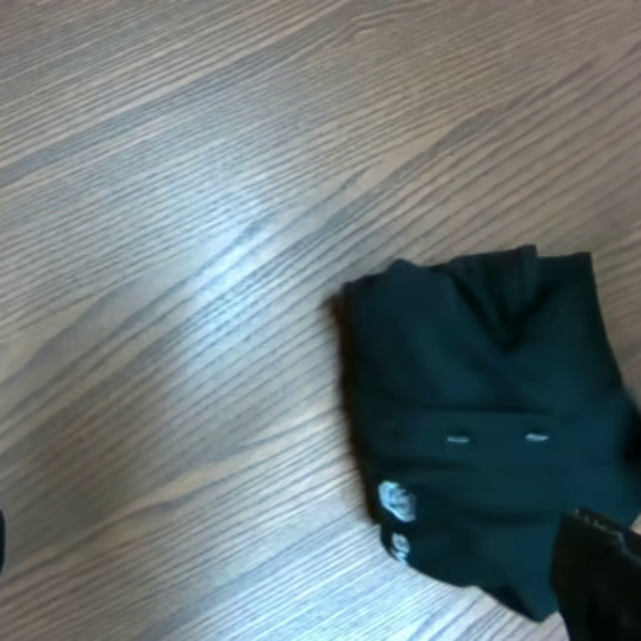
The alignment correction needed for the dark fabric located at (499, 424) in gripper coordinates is 13 cm to the right and 13 cm down.
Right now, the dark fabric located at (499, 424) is 27 cm from the gripper tips.
